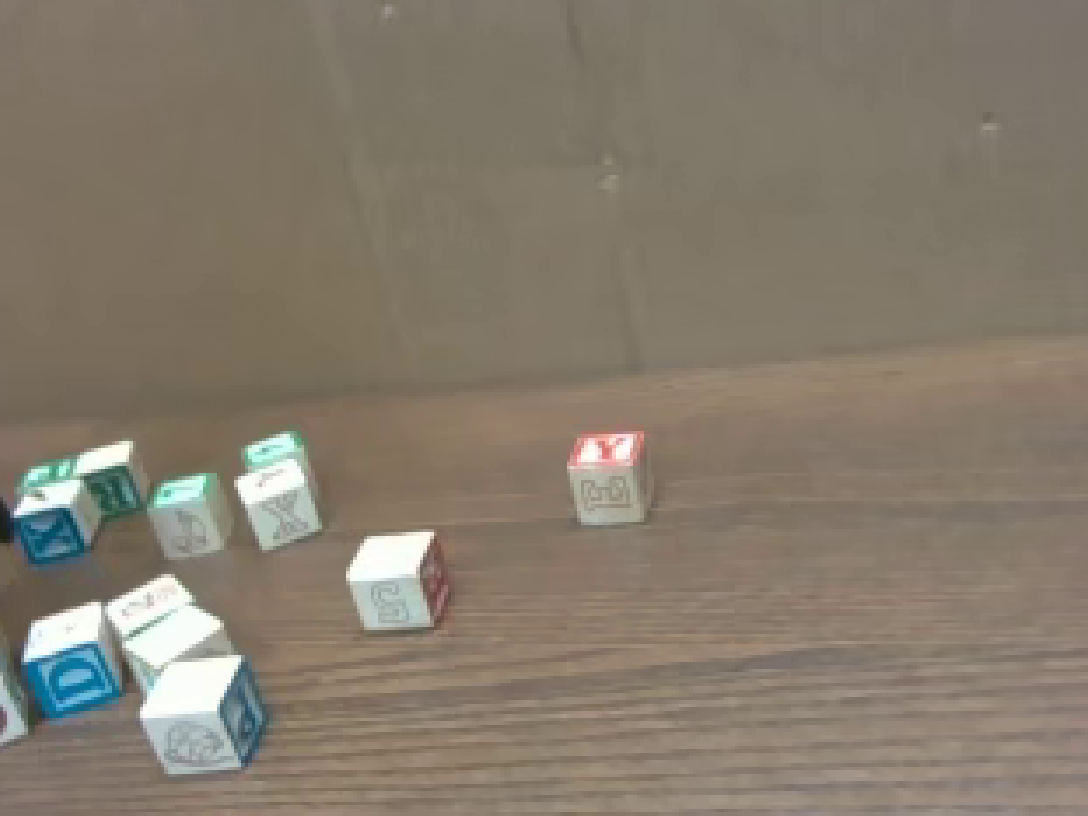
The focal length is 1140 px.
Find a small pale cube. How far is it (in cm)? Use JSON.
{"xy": [204, 716], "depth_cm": 39.4}
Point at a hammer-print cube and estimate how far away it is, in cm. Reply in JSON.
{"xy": [71, 674], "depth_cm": 45.3}
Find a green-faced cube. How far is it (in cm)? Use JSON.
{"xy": [190, 513], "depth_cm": 55.0}
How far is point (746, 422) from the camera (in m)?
0.57
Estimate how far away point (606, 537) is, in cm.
49.6
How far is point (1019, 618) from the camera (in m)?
0.39
